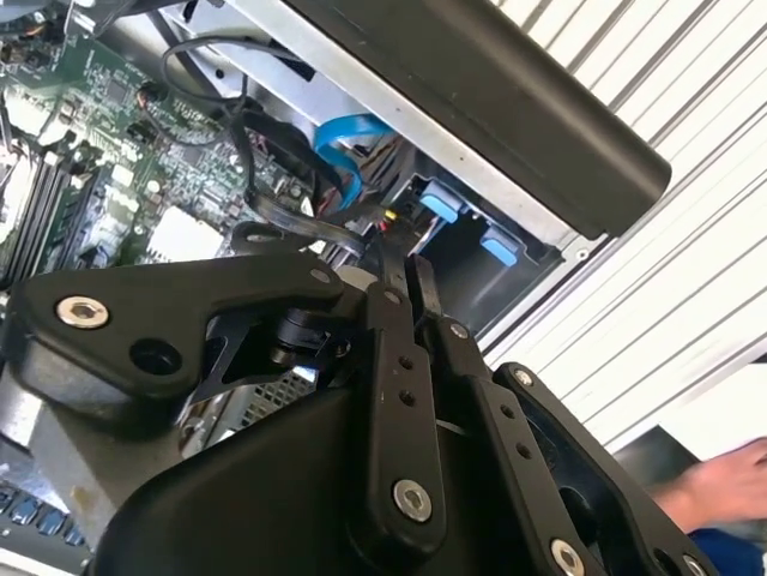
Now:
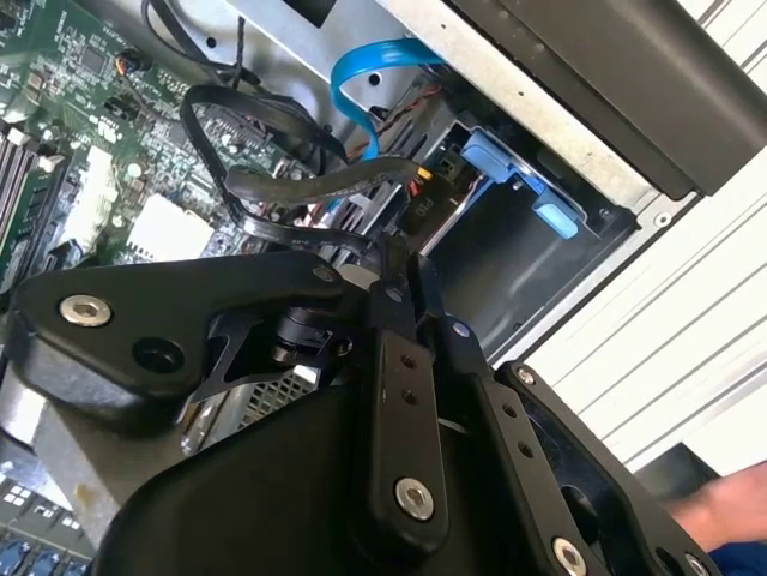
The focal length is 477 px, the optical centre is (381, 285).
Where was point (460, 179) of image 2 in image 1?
[422, 217]
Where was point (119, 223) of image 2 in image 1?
[140, 231]
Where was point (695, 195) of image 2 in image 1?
[607, 236]
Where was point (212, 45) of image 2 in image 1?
[221, 75]
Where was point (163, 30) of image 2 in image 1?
[179, 67]
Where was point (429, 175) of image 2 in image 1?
[394, 216]
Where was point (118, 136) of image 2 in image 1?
[138, 156]
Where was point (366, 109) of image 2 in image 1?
[349, 147]
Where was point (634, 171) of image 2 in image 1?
[556, 217]
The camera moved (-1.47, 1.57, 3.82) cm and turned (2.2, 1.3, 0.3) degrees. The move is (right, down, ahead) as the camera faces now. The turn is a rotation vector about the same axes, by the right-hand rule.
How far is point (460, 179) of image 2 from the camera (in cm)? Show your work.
Match in image 1: (422, 217)
Lens distortion: small
Corrected for the turn = (422, 217) rotated by (-2.2, -1.3, -0.3) degrees = (411, 236)
Disparity in y = 236 − 179 = 57 px
Pixels from centre = 236 − 285 = -49 px
Depth = (focal length × move down − pixels from centre × move ahead) / disparity = (477 × 1.57 − (-49) × 3.82) / 57 = (748.89 − (-187.18)) / 57 = 936.07 / 57 = 16.4 cm
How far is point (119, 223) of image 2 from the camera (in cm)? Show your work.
Match in image 1: (140, 231)
Lens distortion: small
Corrected for the turn = (140, 231) rotated by (-2.2, -1.3, -0.3) degrees = (127, 250)
Disparity in y = 250 − 223 = 27 px
Pixels from centre = 250 − 285 = -35 px
Depth = (focal length × move down − pixels from centre × move ahead) / disparity = (477 × 1.57 − (-35) × 3.82) / 27 = (748.89 − (-133.7)) / 27 = 882.59 / 27 = 32.7 cm
